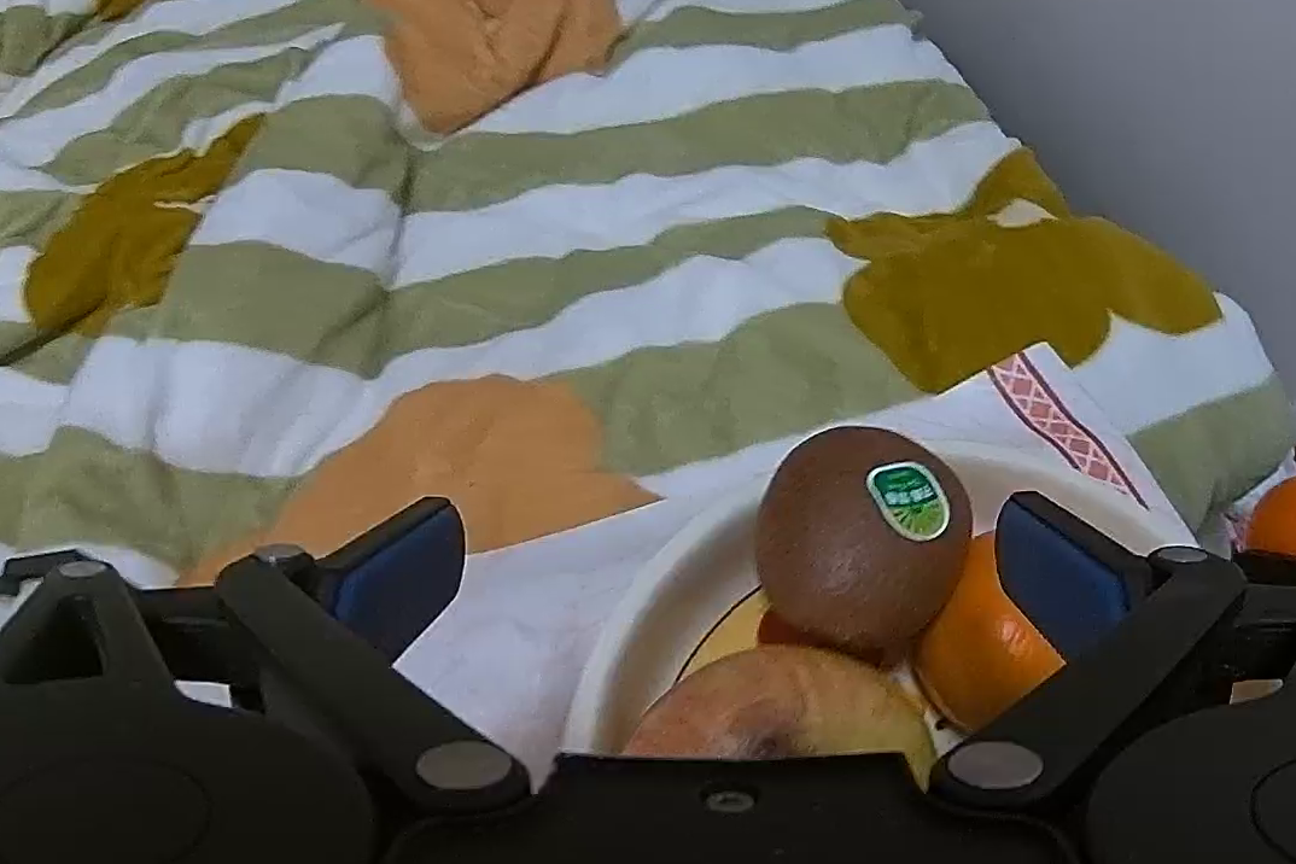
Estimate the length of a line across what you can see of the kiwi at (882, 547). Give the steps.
Actual size ≈ 5.1 cm
Endpoints: (761, 501), (959, 577)
Size in pixels = √((959 − 761)² + (577 − 501)²) = 212 px
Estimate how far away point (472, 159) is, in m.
0.643
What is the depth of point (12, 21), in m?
0.650
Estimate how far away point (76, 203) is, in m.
0.534
